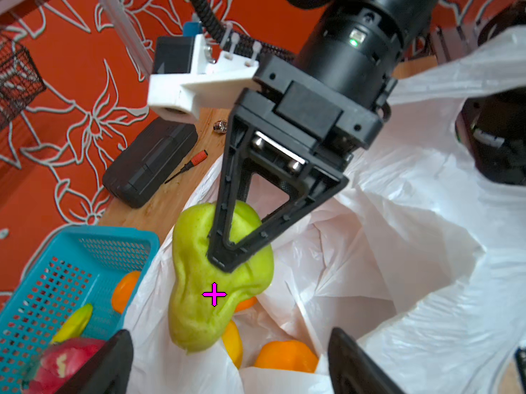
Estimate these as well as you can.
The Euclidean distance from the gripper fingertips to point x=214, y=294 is 4.4cm.
